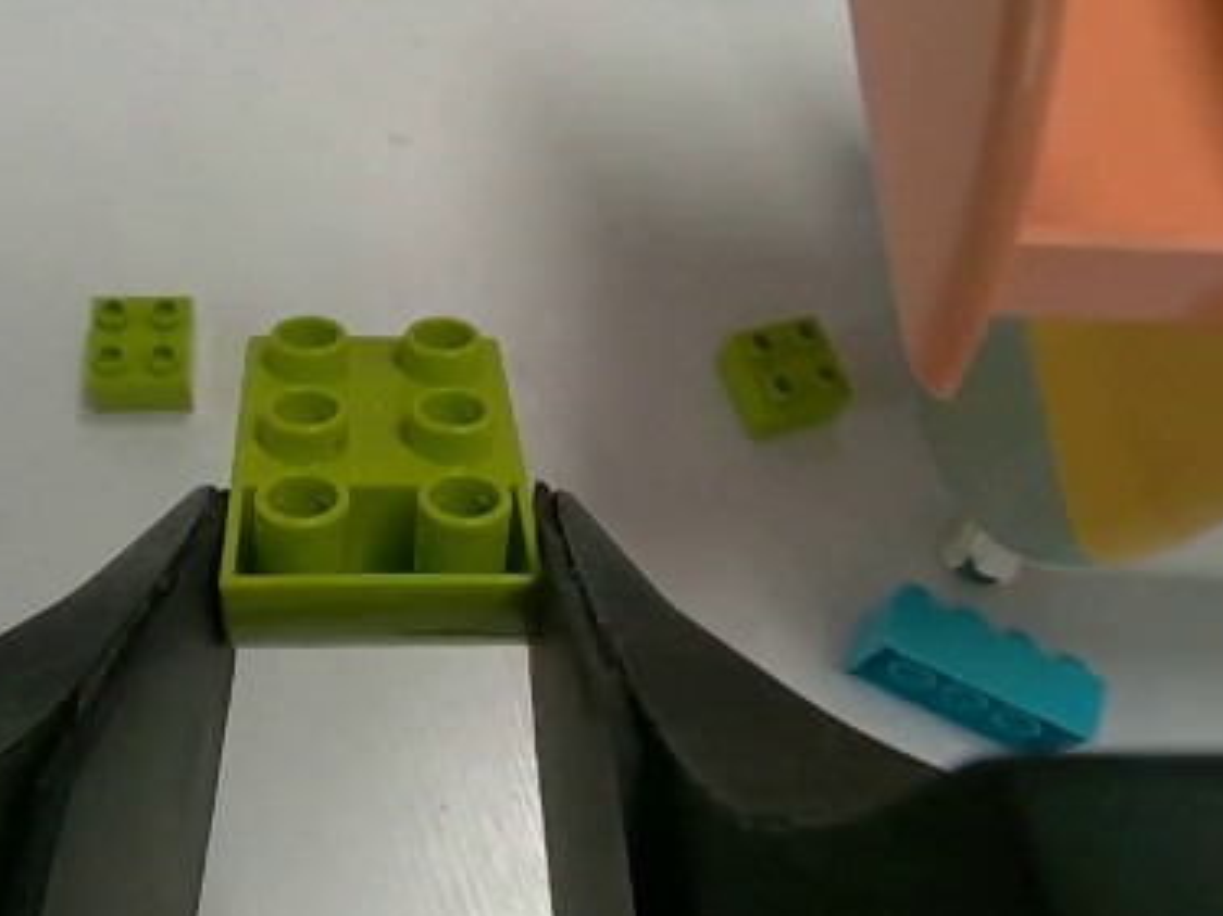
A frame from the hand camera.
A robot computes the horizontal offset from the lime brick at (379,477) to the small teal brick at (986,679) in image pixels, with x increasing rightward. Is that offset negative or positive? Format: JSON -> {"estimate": "positive"}
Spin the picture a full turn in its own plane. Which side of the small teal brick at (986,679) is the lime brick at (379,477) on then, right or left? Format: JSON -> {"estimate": "left"}
